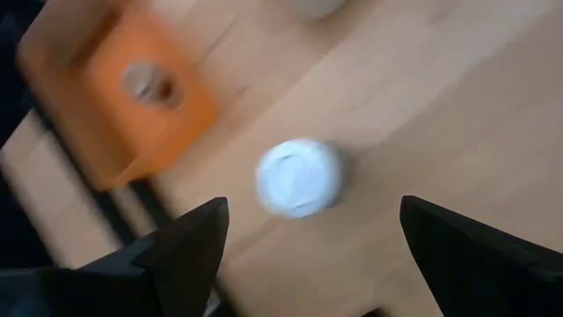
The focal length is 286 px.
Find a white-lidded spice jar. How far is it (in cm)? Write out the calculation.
Location: (298, 177)
Edge pixels: (300, 138), (300, 217)
Apparent size = 217 - 138 = 79 px
Real size: about 4.6 cm
Distance = focal length * real size / apparent size = 286 * 4.6 / 79 = 16.7 cm
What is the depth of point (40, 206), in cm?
38.2
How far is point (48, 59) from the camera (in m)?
0.289
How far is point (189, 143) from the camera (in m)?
0.308
